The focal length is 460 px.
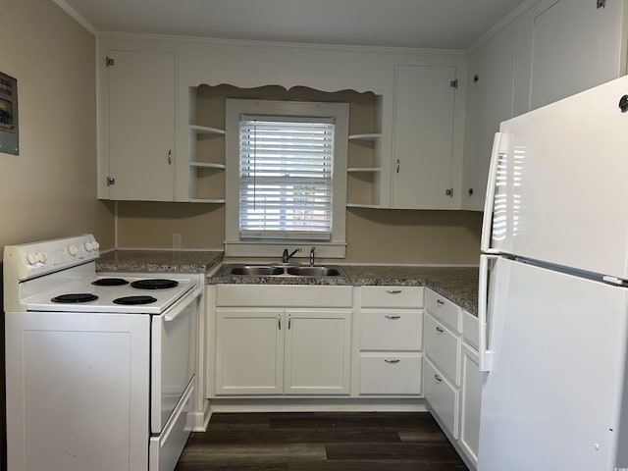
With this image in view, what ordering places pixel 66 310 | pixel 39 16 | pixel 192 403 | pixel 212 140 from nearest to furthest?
pixel 66 310
pixel 39 16
pixel 192 403
pixel 212 140

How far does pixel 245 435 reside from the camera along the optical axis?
267 centimetres

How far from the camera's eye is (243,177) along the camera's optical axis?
3.38m

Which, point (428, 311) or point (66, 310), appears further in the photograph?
point (428, 311)

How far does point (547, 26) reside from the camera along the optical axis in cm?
218

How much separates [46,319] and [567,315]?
191cm

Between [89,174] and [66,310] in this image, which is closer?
[66,310]

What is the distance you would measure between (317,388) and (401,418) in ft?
1.86

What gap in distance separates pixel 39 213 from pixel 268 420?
1746mm

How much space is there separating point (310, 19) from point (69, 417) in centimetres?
233

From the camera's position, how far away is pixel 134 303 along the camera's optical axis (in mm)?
1958

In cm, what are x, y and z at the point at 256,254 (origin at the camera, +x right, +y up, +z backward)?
(-42, -14, -341)

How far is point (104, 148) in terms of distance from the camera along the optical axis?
3014mm

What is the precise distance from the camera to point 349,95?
338 centimetres

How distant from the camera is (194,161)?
3.27 meters

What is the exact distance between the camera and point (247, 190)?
11.1 ft

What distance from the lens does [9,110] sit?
6.62 ft

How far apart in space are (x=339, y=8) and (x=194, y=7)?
781 mm

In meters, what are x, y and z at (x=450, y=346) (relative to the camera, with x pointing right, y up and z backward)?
(0.73, -0.59, -2.46)

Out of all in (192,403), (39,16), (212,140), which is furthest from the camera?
(212,140)

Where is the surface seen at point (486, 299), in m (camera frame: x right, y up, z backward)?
(0.62, -0.23, -1.67)

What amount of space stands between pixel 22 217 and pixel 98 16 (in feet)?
4.31

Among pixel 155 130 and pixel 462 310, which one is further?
pixel 155 130
